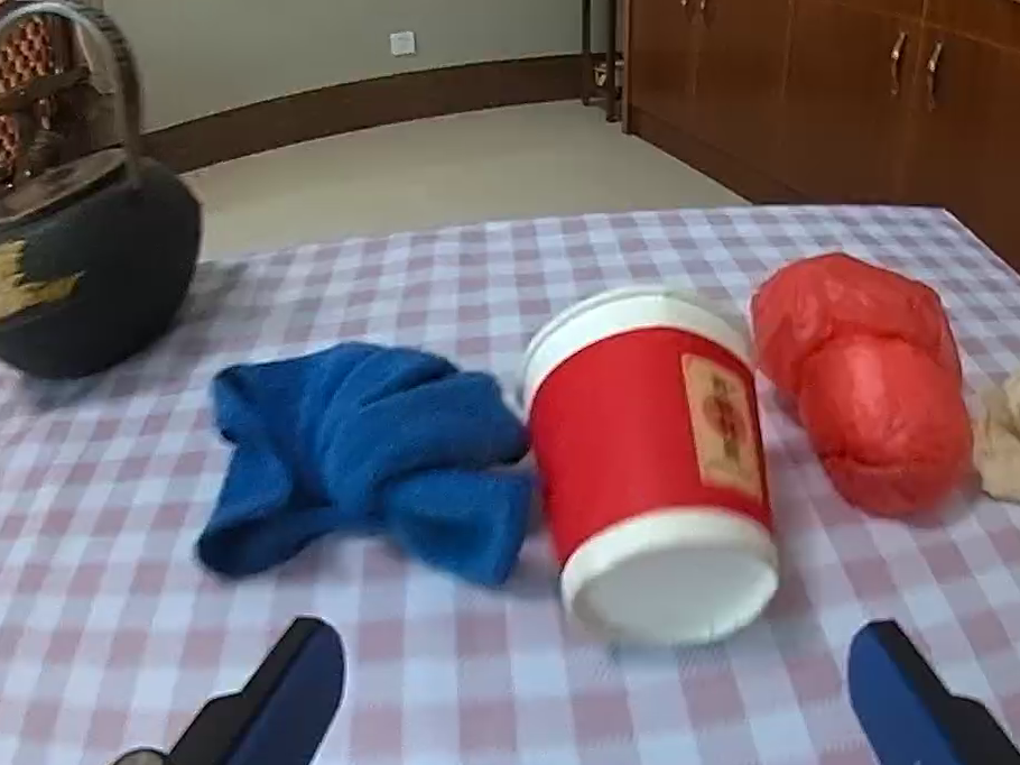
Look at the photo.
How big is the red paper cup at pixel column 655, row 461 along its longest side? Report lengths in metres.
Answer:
0.098
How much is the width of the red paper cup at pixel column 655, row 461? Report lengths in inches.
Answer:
2.3
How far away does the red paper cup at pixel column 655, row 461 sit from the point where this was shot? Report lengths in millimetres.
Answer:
156
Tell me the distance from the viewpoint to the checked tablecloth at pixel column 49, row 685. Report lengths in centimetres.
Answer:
15.6
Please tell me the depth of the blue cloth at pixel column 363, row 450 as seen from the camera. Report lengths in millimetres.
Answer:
185
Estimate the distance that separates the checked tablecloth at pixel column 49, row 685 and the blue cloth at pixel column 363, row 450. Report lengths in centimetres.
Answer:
13.4
